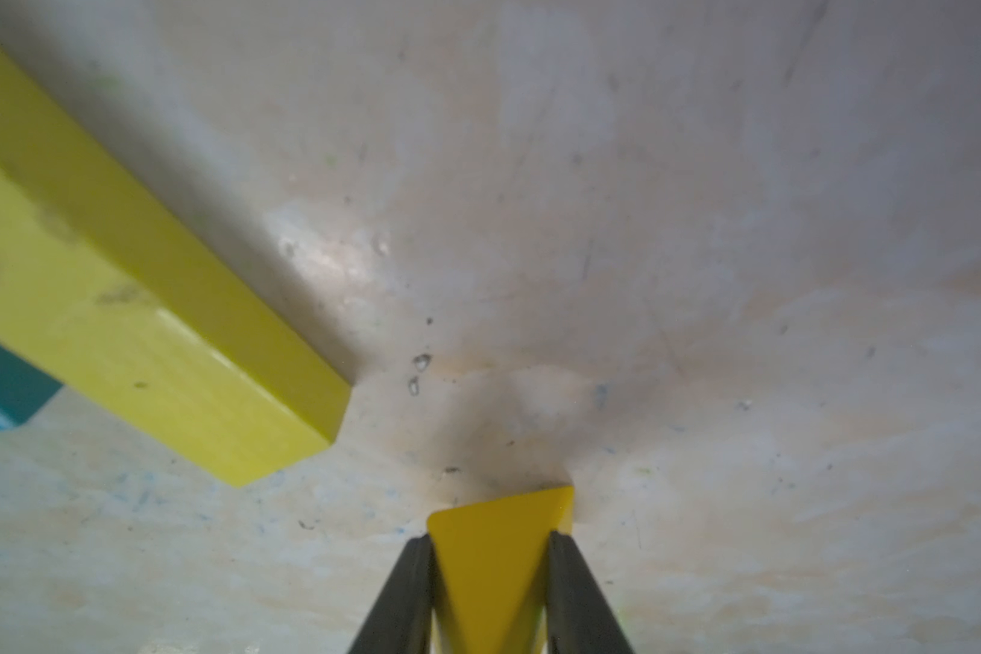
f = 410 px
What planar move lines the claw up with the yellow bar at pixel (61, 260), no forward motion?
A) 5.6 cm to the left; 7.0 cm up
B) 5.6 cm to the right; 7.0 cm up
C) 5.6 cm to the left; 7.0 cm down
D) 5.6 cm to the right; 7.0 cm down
A
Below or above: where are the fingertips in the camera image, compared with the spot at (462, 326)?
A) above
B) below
B
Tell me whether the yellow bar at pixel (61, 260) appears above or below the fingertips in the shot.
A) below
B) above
B
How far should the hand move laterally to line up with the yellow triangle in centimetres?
0.1 cm to the left
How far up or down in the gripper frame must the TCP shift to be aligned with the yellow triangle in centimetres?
0.8 cm up
